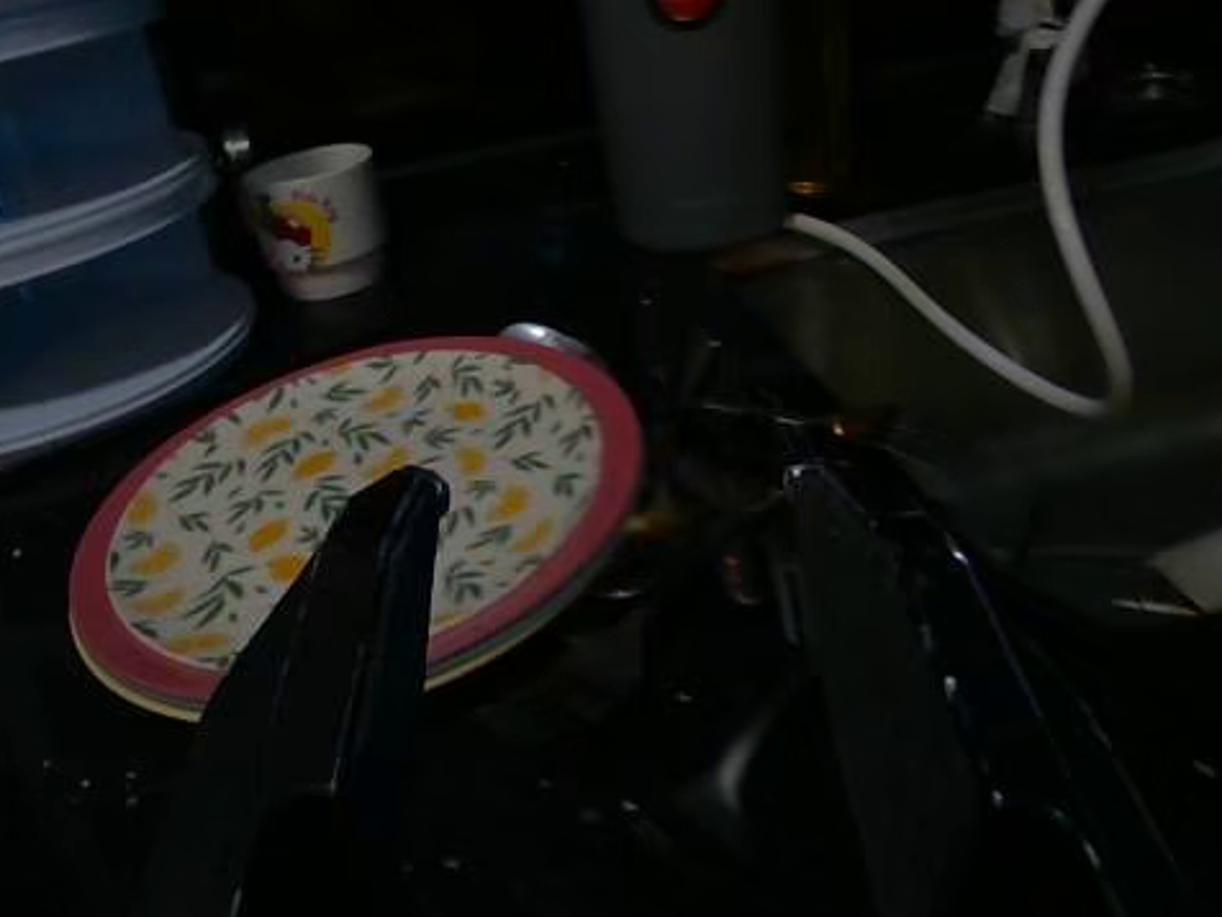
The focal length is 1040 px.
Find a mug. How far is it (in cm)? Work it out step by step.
Location: (324, 217)
Edge pixels: (256, 236), (380, 212)
Size in pixels = √((380 - 256)² + (236 - 212)²) = 126 px
True size ≈ 7.8 cm
Depth = focal length · true size / size in pixels = 1040 · 7.8 / 126 = 64.4 cm
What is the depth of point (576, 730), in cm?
28.7
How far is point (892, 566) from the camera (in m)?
0.083
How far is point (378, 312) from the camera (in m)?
0.618
